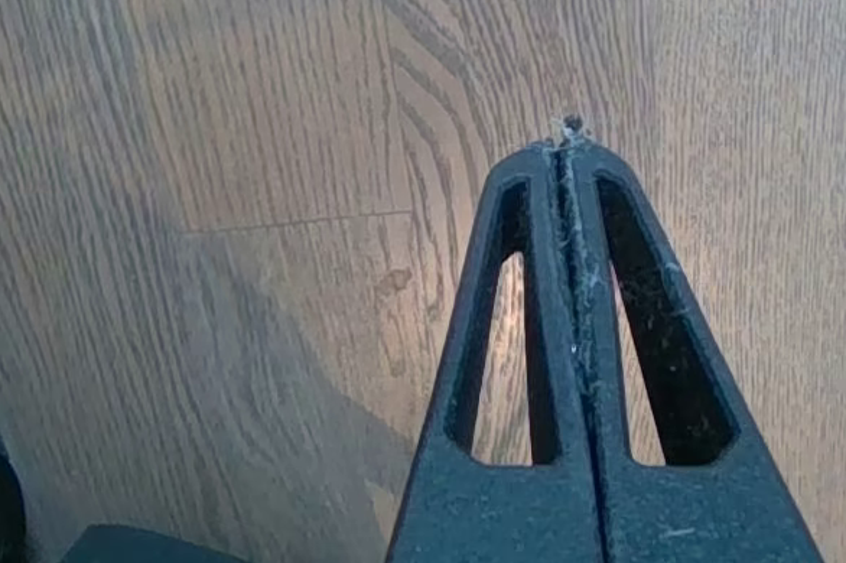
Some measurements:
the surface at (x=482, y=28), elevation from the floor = 0.0 cm
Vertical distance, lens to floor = 44.1 cm
